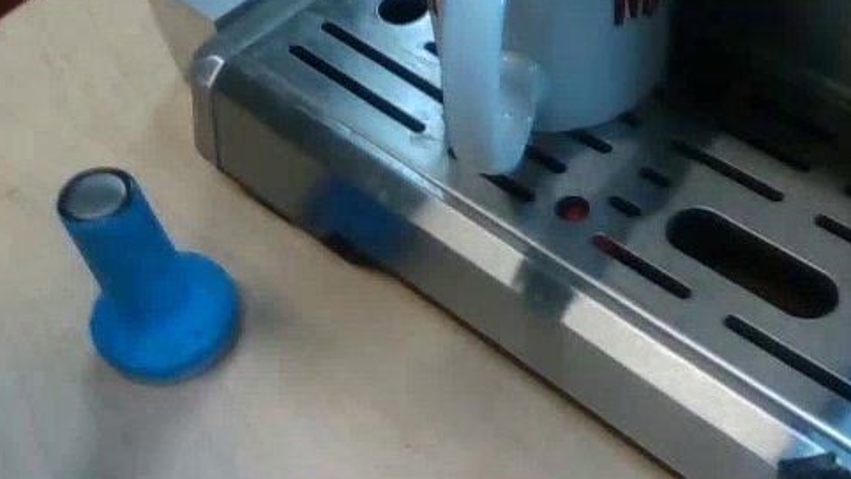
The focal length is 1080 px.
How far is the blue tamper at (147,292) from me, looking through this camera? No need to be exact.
35 cm.
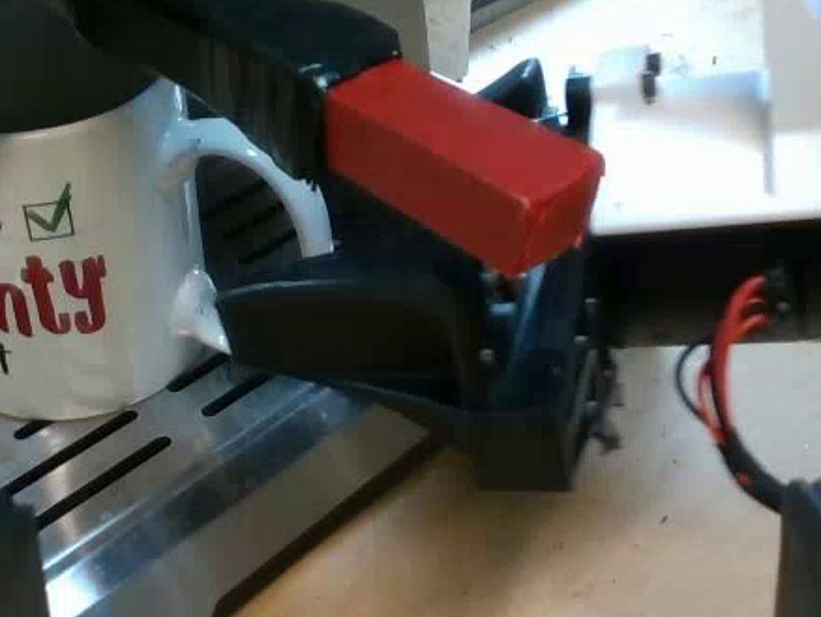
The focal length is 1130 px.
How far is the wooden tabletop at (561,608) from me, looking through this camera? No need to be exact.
35 cm.
